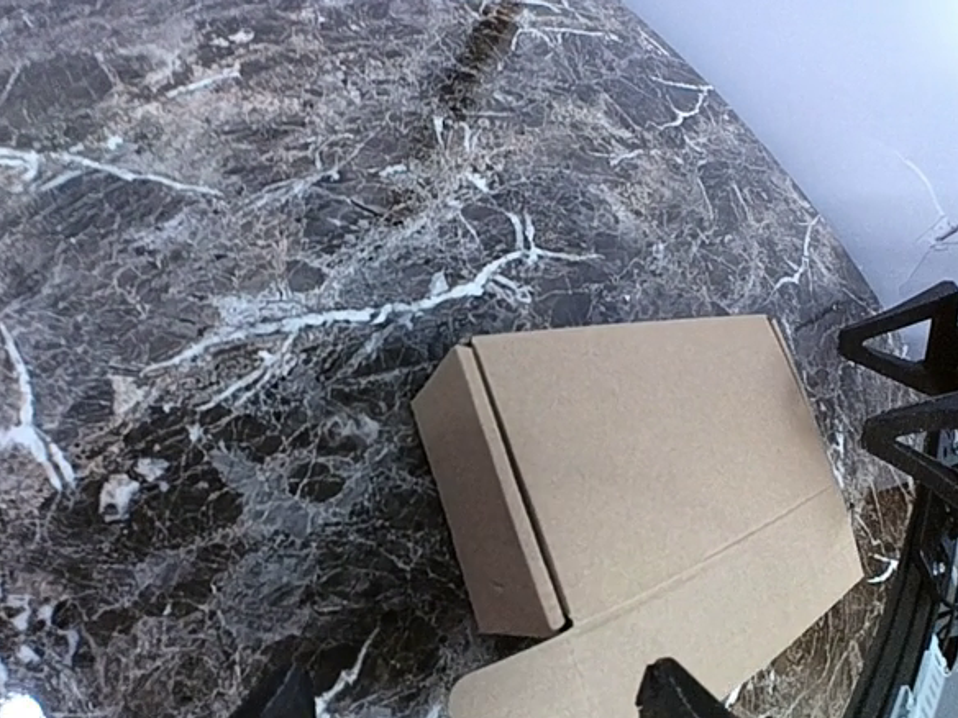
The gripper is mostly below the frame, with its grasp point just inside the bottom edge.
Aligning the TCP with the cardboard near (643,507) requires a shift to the right.
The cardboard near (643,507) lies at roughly 6.8 inches from the camera.
